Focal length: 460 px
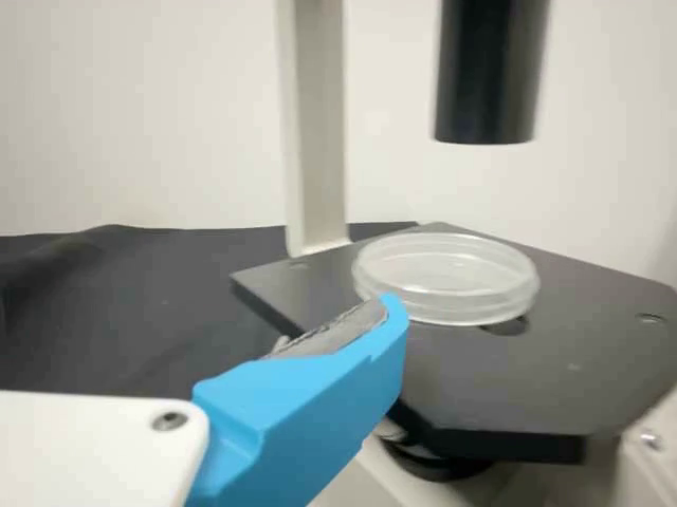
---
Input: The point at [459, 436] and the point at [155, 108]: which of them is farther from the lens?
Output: The point at [155, 108] is further away.
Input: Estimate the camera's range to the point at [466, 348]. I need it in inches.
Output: About 7.0 in.
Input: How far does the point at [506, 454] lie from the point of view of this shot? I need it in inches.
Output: The depth is 5.5 in.
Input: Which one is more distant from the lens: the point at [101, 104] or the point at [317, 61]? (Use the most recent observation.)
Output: The more distant is the point at [101, 104].
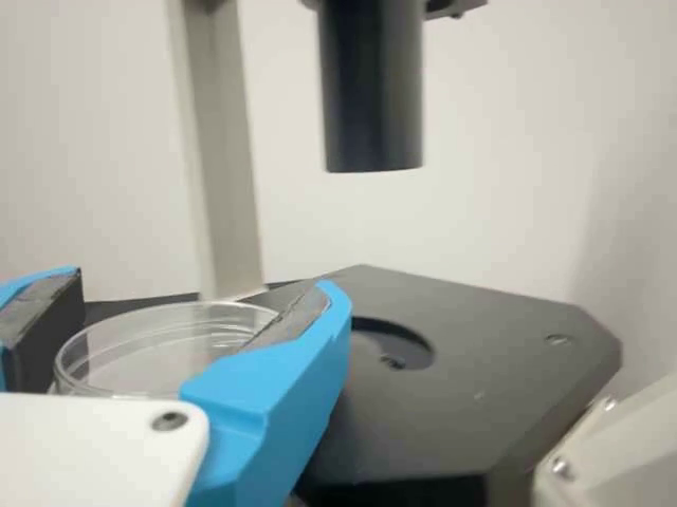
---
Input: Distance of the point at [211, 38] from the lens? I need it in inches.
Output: Somewhere near 9.7 in.
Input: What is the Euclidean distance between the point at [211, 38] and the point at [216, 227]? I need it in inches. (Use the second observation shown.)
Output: Looks like 4.0 in.
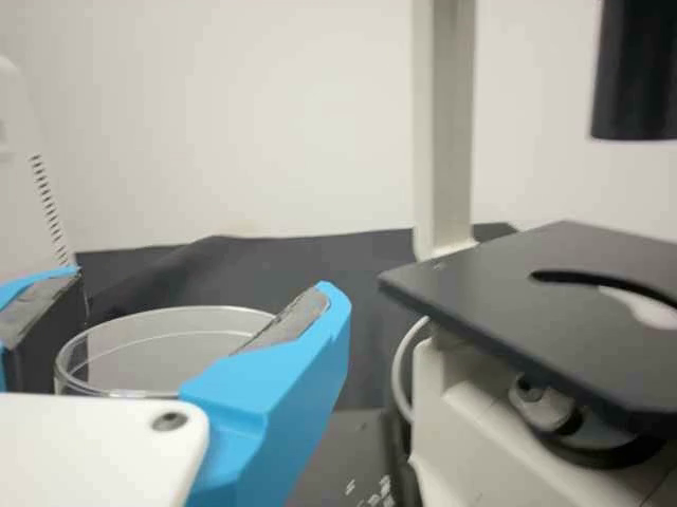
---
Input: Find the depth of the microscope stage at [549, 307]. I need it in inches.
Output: Its depth is about 8.5 in.
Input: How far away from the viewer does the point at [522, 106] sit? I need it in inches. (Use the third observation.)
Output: Approximately 29.8 in.
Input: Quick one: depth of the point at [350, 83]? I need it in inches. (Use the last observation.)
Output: 32.7 in from the camera.
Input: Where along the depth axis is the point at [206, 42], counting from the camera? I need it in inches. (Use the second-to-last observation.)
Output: Maybe 9.7 in.
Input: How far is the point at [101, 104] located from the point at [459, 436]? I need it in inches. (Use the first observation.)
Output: Estimated: 33.5 in.
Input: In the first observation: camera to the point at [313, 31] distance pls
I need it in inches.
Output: It's about 10.8 in away.
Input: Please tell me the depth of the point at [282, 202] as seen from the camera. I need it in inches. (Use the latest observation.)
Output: I'd say 36.0 in.
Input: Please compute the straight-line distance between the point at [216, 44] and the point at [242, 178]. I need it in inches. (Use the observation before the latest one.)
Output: That's roughly 2.9 in.
